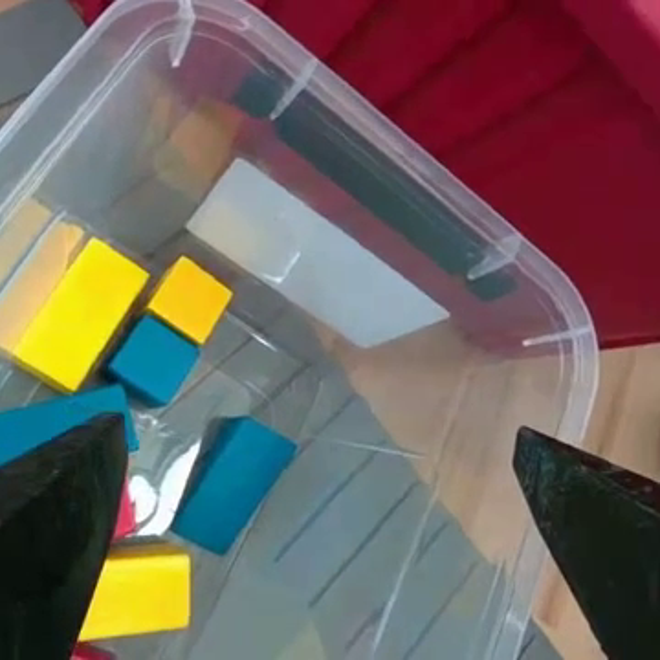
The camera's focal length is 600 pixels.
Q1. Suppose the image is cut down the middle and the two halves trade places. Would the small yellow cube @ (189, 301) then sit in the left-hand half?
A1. no

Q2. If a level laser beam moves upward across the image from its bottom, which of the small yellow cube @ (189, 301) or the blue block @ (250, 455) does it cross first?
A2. the blue block

